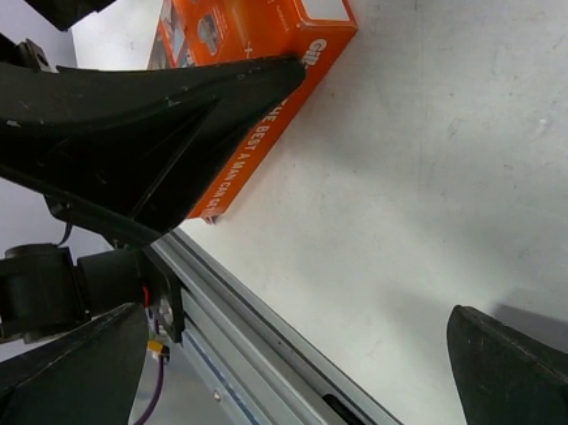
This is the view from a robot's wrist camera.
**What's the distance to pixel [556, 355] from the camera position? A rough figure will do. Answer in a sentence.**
That's 96 millimetres.

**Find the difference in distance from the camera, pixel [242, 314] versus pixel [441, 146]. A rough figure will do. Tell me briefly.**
About 204 millimetres further away.

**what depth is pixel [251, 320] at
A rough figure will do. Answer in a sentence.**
The camera is 348 millimetres from pixel [251, 320].

